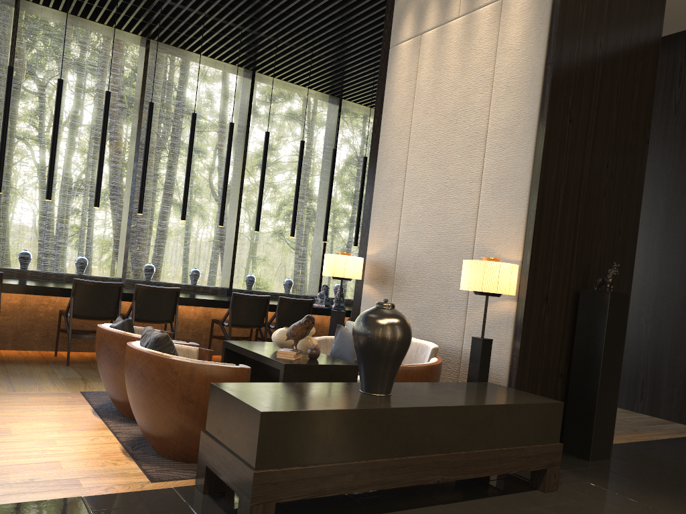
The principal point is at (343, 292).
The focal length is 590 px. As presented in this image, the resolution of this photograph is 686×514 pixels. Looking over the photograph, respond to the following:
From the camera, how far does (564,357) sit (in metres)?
4.40

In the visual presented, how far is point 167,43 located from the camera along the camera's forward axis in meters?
7.82

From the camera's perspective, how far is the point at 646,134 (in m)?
4.76

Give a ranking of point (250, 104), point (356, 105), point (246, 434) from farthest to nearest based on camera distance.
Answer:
point (356, 105), point (250, 104), point (246, 434)

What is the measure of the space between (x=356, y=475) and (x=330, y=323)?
10.1 ft

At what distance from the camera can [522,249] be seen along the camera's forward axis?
4216 millimetres

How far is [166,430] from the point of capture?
3155 millimetres

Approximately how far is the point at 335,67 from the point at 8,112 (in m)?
4.07

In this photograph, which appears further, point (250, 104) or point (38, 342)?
point (250, 104)

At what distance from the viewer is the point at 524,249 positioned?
4.20 meters

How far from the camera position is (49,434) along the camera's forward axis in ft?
11.4

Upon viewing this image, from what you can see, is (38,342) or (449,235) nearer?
(449,235)

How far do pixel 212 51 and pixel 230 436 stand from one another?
263 inches

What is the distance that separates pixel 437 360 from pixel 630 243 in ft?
6.20

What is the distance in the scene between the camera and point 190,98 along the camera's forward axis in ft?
26.7

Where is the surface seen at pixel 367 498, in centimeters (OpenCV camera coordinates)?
(12, 104, 298)

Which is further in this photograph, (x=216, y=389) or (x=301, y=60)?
(x=301, y=60)

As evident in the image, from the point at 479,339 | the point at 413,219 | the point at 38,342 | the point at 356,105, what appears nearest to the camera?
the point at 479,339

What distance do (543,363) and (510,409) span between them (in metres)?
1.21

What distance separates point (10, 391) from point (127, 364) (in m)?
1.72

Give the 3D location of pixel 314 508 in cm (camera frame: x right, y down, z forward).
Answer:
(-13, 101, 278)

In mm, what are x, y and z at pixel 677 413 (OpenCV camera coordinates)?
(3464, 1256, 6139)

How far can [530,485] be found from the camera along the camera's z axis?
3.47m
